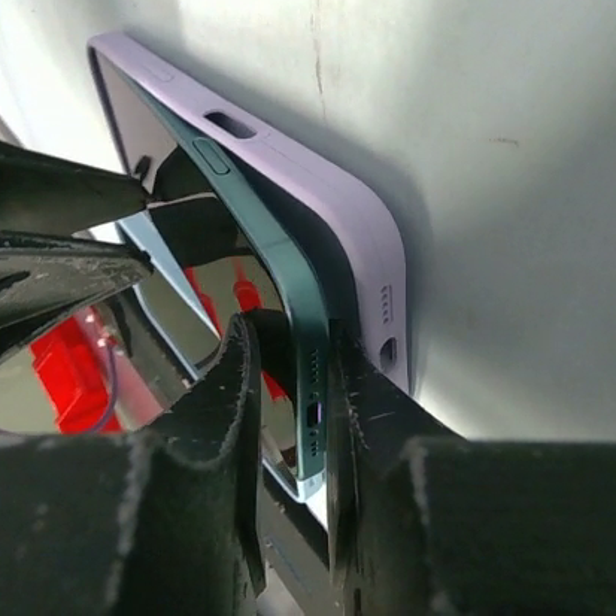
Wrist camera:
- Check whether the lilac-edged phone at (308, 190) sits less than 0.07 m away from the jaw tips. Write 1 for yes and 0 for no.
= 1
